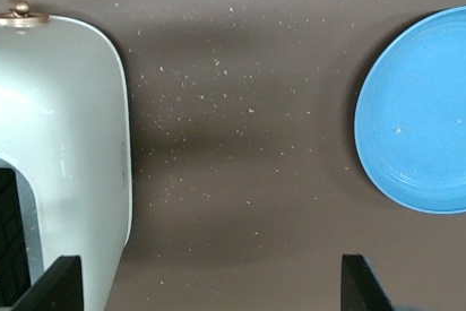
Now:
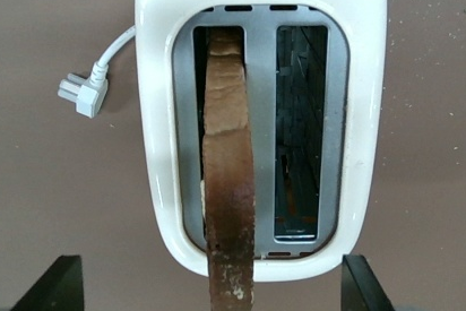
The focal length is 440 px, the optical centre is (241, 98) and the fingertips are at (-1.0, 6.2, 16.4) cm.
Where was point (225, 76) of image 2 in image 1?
out of view
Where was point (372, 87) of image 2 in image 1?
[61, 222]
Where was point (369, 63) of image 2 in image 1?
[53, 202]
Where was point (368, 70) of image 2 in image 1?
[53, 208]
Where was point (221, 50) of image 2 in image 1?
out of view
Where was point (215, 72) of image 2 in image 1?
out of view
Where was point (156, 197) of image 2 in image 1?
out of view
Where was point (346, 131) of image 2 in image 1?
[44, 262]
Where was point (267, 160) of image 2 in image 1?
out of view
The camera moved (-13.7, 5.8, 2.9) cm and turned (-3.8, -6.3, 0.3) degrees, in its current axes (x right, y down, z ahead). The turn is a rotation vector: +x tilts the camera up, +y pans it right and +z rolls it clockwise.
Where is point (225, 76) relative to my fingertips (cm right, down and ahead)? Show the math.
In image 1: out of view, so can't triangulate
Estimated depth ≈ 20.8 cm
Right of the camera = (x − centre x) × depth / focal length = (225 − 241) × 20.8 / 440 = -0.8 cm
Down from the camera = (y − centre y) × depth / focal length = (76 − 98) × 20.8 / 440 = -1.0 cm
Offset = (right, down, depth) − fingertips = (-0.8, -1.0, 20.8) − (-1.0, 6.2, 16.4) = (0.2, -7.2, 4.4) cm
Between the fingers? no
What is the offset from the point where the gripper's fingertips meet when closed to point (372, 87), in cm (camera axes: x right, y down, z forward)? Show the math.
In image 1: (61, 222)
Lens distortion: small
Without the rotation = (61, 222) rotated by (3.8, 6.3, -0.3) degrees = (118, 188)
Shift in x = 118 − 372 = -254 px
Pixels from centre = 118 − 241 = -123 px
Depth = (focal length × move right − pixels from centre × move ahead) / shift = (440 × (-13.7) − (-123) × 2.9) / (-254) = (-6028 − (-356.7)) / (-254) = -5671.3 / (-254) = 22.3 cm
Right of the camera = (x − centre x) × depth / focal length = (372 − 241) × 22.3 / 440 = 6.6 cm
Down from the camera = (y − centre y) × depth / focal length = (87 − 98) × 22.3 / 440 = -0.6 cm
Offset = (right, down, depth) − fingertips = (6.6, -0.6, 22.3) − (-1.0, 6.2, 16.4) = (7.6, -6.8, 5.9) cm
Between the fingers? no
